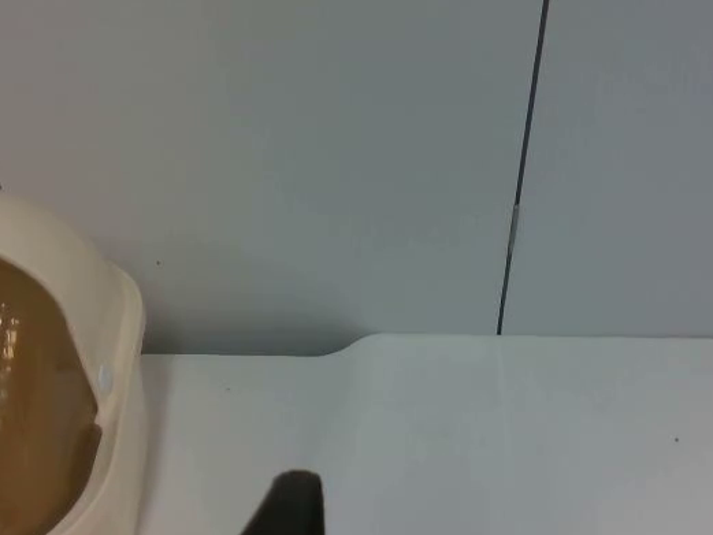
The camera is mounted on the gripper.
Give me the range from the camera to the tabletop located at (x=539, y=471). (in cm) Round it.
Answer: 63 cm.
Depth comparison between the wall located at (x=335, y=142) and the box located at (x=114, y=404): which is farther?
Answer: The wall.
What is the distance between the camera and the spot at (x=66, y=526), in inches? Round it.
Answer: 18 in.
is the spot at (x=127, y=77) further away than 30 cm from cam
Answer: Yep.
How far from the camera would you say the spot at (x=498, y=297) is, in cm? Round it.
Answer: 71 cm.
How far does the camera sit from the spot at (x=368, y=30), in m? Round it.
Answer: 0.54 m.
